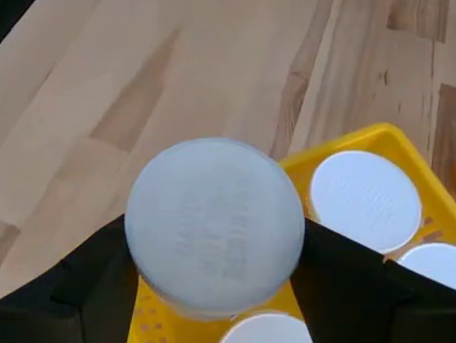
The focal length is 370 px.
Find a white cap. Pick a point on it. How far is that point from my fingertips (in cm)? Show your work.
Where the fingertips would meet: pixel (219, 227), depth ~ 10.9 cm
White cap: pixel (364, 197), depth ~ 15.4 cm
Forward = object depth - fingertip depth = 15.4 - 10.9 = 4.5 cm
Right of the fingertips ~ 6.5 cm
Down from the fingertips ~ -0.5 cm
Distance = sqrt(forward**2 + right**2 + down**2) = sqrt(4.5**2 + 6.5**2 + (-0.5)**2) = 7.9 cm
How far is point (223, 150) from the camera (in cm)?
9.9
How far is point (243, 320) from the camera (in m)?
0.134
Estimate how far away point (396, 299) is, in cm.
6.0
